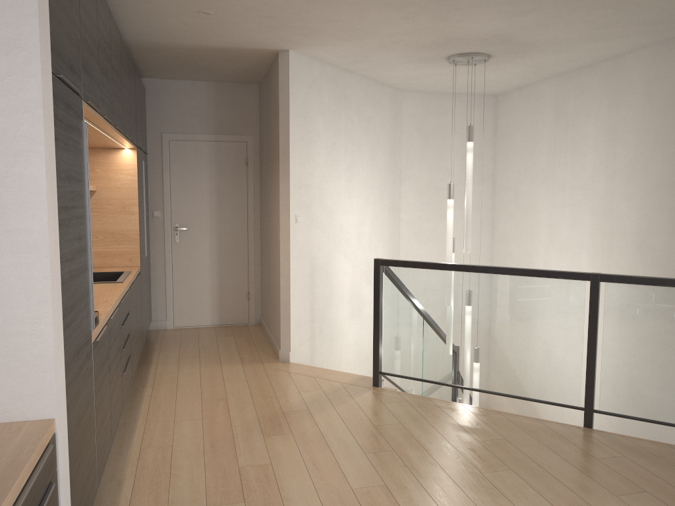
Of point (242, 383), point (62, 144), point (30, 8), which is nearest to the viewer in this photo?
point (30, 8)

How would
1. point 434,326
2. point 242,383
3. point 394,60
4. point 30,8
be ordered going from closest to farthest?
1. point 30,8
2. point 434,326
3. point 242,383
4. point 394,60

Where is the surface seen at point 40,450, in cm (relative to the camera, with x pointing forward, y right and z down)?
(174, -89, 59)

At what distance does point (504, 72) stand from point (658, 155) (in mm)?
1752

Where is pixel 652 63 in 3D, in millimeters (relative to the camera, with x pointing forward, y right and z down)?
(4731, 2553, -1534)

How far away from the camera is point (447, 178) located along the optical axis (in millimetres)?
7096

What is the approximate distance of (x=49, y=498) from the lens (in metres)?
1.84

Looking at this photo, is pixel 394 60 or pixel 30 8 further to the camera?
pixel 394 60

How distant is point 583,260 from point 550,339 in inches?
81.8

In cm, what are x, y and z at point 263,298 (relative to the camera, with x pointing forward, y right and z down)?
(648, -82, 50)

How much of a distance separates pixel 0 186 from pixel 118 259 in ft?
11.2

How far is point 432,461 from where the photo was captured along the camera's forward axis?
3.28 metres

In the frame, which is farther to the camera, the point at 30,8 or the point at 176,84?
the point at 176,84

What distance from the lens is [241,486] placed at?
9.81 feet

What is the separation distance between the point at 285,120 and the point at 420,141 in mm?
2441

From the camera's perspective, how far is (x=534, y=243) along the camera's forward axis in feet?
21.0

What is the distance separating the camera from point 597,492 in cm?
294

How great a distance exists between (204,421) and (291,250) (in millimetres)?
1772

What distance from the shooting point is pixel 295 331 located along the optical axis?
5237mm

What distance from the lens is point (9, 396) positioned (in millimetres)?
1894

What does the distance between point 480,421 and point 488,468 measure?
2.21 ft

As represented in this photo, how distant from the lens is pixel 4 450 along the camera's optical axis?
1692 mm
